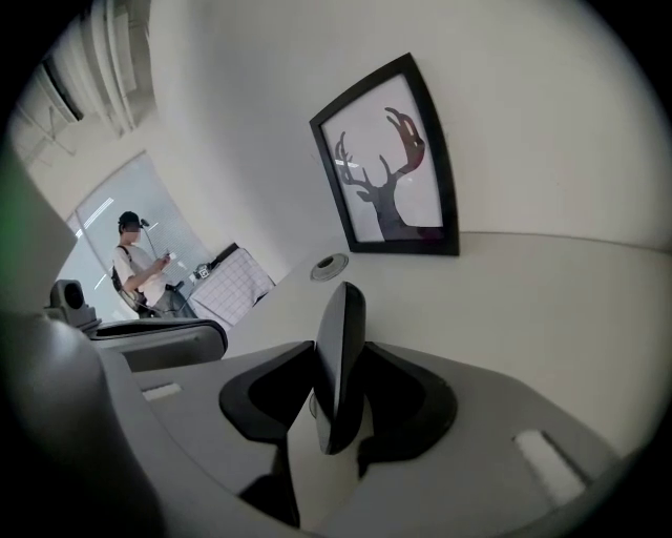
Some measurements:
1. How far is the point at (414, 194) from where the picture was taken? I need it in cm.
14.9 centimetres
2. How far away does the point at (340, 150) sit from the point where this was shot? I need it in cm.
17.8 centimetres
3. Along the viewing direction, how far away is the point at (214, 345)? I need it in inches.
2.9 inches
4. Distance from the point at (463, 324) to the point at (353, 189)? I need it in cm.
19.1 centimetres
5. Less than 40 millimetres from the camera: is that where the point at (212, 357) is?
no
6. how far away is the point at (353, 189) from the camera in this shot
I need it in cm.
19.7 centimetres
